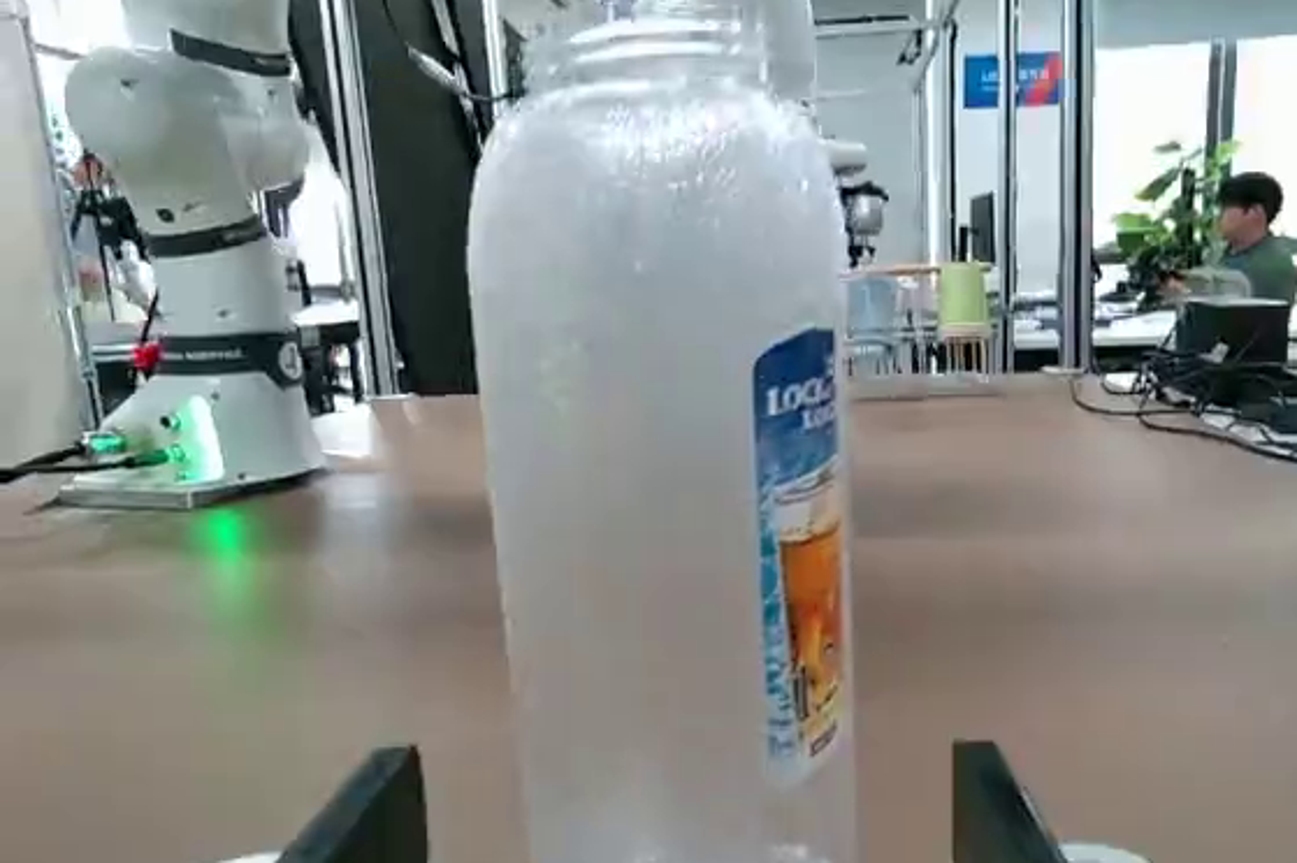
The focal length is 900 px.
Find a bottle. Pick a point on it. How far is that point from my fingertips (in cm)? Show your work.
Where the fingertips would meet: at (696, 750), depth ≈ 15.6 cm
Bottle: at (657, 233), depth ≈ 18.0 cm
Forward = object depth - fingertip depth = 18.0 - 15.6 = 2.4 cm
Right of the fingertips ≈ -0.9 cm
Down from the fingertips ≈ -9.5 cm
Straight-line distance = √(forward² + right² + down²) = √(2.4² + (-0.9)² + (-9.5)²) = 9.8 cm
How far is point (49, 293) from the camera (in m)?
1.46
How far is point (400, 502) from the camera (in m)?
0.81
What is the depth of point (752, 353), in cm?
18.7
